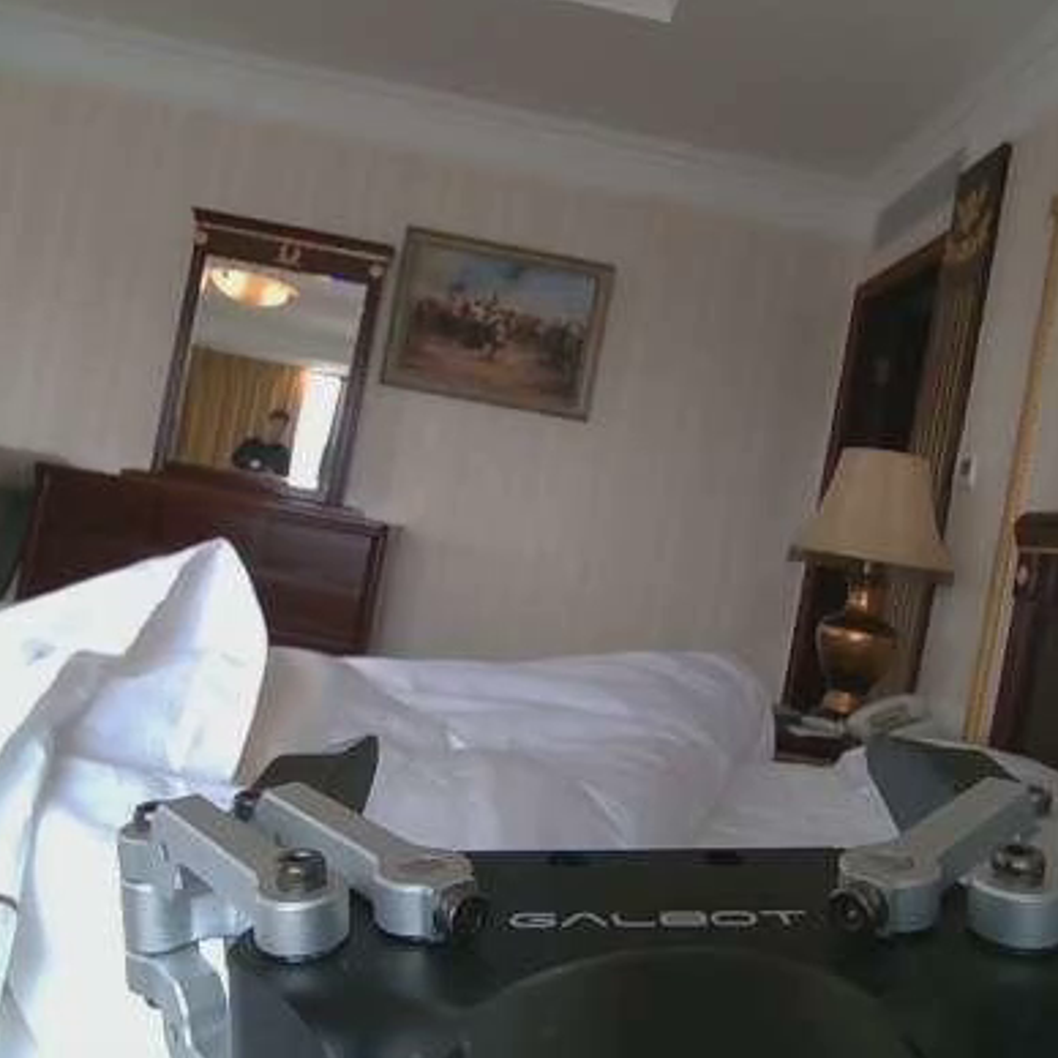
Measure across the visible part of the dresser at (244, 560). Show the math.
Real size ≈ 115.4 cm
Opposite edges: (33, 520), (379, 587)
Apparent size = √((379 - 33)² + (587 - 520)²) = 352 px
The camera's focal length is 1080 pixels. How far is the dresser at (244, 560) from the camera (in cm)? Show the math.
Distance = focal length × real size / apparent size = 1080 × 115.4 / 352 = 354.1 cm
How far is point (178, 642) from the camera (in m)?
0.784
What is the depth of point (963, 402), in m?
3.024
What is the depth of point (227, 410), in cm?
400.6
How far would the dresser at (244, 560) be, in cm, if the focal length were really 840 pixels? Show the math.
Distance = focal length × real size / apparent size = 840 × 115.4 / 352 = 275.4 cm
